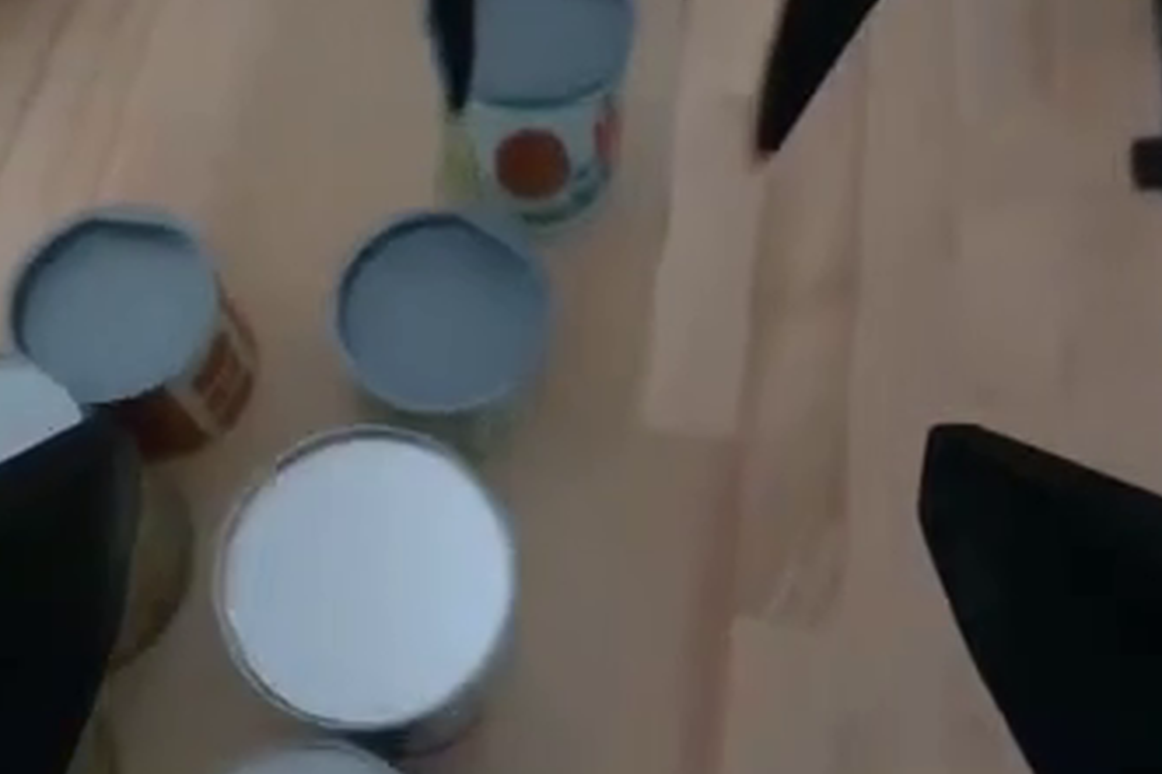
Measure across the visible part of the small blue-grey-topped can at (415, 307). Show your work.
Actual size ~ 6.4 cm
Endpoints: (341, 274), (539, 363)
Size in pixels = sqrt((539 - 341)**2 + (363 - 274)**2) = 217 px
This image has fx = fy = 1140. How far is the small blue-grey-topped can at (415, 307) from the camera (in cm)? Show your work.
Distance from the camera = focal length * actual size / size in pixels = 1140 * 6.4 / 217 = 33.6 cm
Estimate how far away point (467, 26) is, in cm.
25.3
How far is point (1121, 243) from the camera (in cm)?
54.6
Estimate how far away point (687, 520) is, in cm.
49.9
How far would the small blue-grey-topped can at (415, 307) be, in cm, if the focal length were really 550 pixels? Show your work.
Distance from the camera = focal length * actual size / size in pixels = 550 * 6.4 / 217 = 16.2 cm
